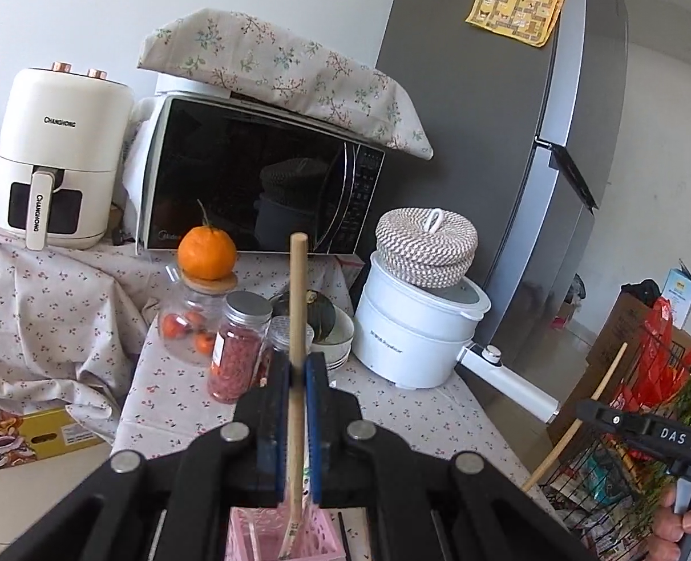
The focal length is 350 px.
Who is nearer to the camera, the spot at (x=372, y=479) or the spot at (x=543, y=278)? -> the spot at (x=372, y=479)
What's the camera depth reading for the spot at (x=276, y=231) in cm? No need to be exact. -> around 63cm
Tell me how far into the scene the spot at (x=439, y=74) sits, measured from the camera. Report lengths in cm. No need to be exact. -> around 77cm
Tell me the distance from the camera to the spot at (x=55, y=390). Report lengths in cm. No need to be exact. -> around 43cm
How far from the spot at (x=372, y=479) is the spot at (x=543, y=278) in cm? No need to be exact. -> around 92cm
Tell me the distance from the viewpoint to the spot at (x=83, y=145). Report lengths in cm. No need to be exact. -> around 38cm
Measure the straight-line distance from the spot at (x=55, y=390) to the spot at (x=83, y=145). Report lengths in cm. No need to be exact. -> around 42cm
